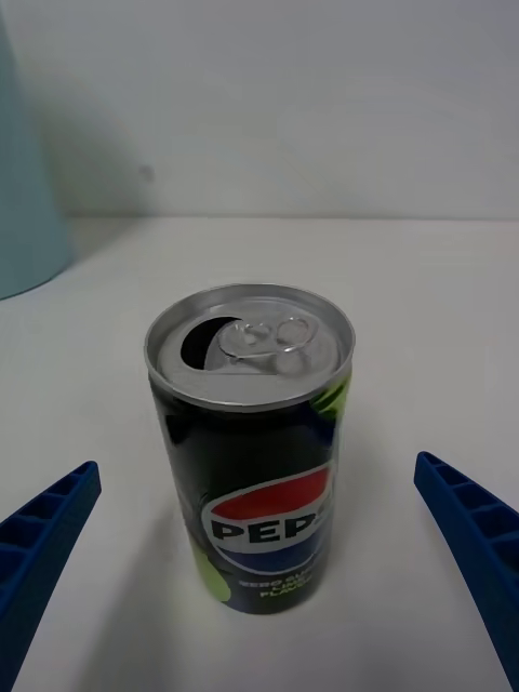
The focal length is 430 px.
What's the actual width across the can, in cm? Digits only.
4.6
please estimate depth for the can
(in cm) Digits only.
9.3
